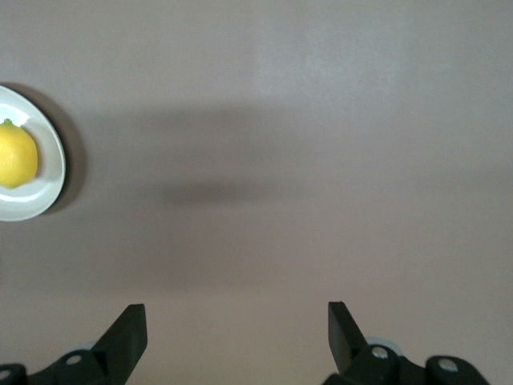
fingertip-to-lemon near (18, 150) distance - 41.3 cm.
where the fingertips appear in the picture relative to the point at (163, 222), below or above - Below.
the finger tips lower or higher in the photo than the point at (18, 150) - Lower.
